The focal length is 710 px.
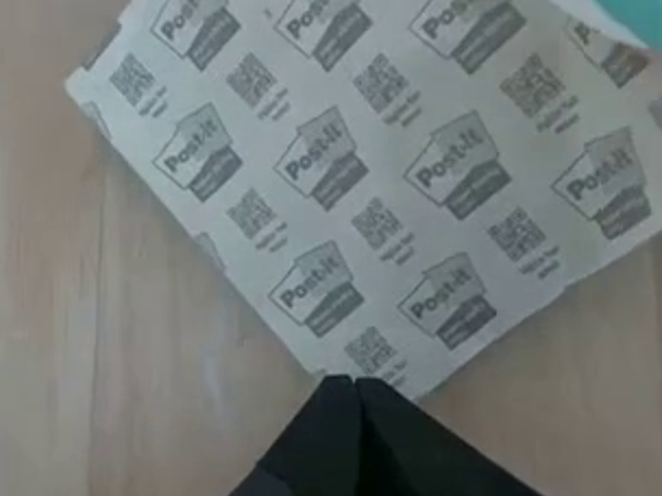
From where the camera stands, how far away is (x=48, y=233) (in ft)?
0.40

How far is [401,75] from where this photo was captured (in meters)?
0.10

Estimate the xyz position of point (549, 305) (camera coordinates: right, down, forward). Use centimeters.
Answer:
(3.6, 1.0, 11.7)

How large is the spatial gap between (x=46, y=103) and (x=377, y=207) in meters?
0.06

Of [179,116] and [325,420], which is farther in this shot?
[179,116]

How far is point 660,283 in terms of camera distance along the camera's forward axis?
0.386 ft

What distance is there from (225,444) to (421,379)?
0.03 m

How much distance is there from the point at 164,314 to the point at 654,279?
81mm

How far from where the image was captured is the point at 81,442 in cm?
11.3

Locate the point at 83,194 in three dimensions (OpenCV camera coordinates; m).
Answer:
(-0.043, -0.009, 0.122)

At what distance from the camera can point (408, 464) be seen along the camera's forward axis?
0.07 m

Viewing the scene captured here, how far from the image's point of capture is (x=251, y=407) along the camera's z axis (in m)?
0.11

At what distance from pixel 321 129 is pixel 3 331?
6.4 cm

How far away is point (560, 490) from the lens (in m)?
0.11

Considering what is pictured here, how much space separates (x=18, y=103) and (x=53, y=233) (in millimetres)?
26

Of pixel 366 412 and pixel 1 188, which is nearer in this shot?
pixel 366 412

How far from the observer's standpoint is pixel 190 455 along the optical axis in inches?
4.44

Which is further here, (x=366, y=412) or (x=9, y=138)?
(x=9, y=138)

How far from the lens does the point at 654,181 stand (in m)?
0.10

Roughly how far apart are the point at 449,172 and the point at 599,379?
0.04 meters

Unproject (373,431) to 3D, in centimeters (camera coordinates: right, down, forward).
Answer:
(0.5, 2.2, 8.5)
